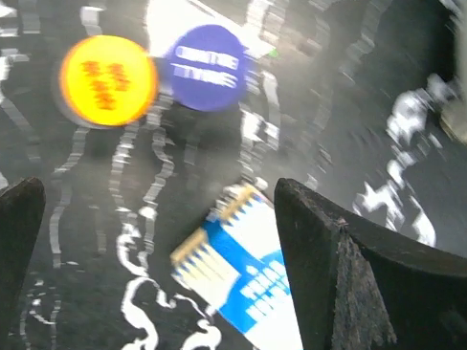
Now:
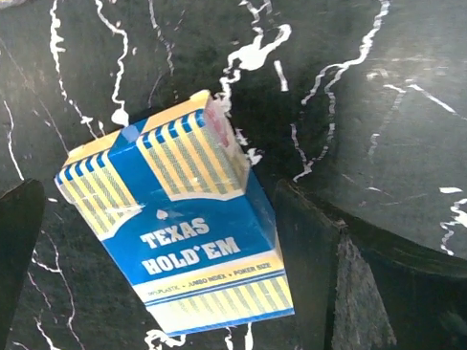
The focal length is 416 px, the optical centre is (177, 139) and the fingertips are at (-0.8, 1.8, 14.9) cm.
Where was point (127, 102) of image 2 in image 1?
[160, 205]
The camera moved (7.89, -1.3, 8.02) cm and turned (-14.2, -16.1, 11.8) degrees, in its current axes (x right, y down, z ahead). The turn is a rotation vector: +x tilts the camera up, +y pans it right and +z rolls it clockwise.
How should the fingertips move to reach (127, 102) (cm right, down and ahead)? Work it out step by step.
Same point in image 1: (160, 205)
Lens distortion: small
Without the rotation = (160, 205) rotated by (14.2, 16.1, -11.8) degrees = (282, 91)
Parallax in x = 282 − 127 = 155 px
Pixels from centre = 282 − 177 = 105 px
Depth = (focal length × move right − pixels from centre × move ahead) / parallax = (416 × 7.89 − 105 × 8.02) / 155 = (3282.24 − 842.1) / 155 = 2440.14 / 155 = 15.7 cm
Right of the camera = (x − centre x) × depth / focal length = (127 − 177) × 15.7 / 416 = -1.9 cm
Down from the camera = (y − centre y) × depth / focal length = (102 − 139) × 15.7 / 416 = -1.4 cm
From the fingertips = (right, down, depth) − fingertips = (-1.9, -1.4, 15.7) − (-0.8, 1.8, 14.9) = (-1.1, -3.2, 0.8) cm
Between the fingers? no
